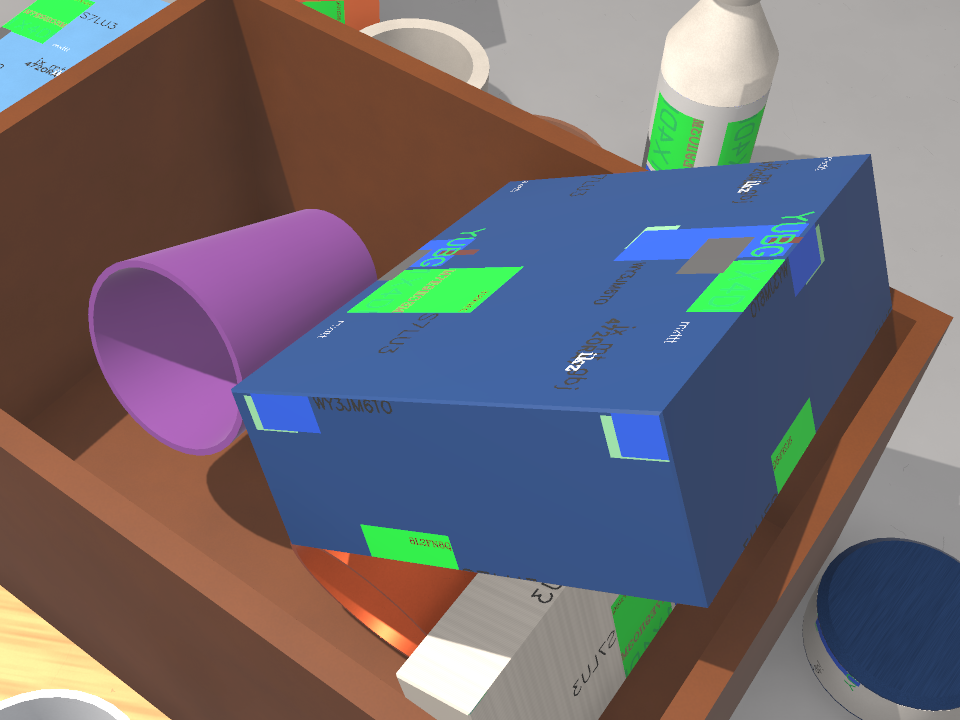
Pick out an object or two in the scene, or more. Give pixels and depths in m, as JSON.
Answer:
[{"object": "box", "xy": [582, 377], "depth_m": 0.341}]

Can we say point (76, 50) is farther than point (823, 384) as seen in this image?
Yes

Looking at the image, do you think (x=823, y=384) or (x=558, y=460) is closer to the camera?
(x=558, y=460)

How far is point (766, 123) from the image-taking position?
806 millimetres

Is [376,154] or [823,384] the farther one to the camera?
[376,154]

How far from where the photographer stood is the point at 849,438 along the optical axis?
428 millimetres

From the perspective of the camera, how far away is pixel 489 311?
405 mm

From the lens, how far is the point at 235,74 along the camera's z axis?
0.626m

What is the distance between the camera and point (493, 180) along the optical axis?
56.2cm

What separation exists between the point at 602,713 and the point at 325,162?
0.311 meters

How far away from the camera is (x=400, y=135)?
0.582 metres

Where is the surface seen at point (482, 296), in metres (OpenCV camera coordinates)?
(0.001, -0.022, 0.419)

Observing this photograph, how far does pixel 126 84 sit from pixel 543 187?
205 millimetres

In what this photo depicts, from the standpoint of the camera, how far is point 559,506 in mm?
347

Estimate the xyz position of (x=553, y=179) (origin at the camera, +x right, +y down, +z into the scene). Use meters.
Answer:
(0.032, -0.078, 0.522)

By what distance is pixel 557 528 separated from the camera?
352mm

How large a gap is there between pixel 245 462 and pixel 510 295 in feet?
0.816

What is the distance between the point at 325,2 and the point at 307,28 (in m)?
0.205
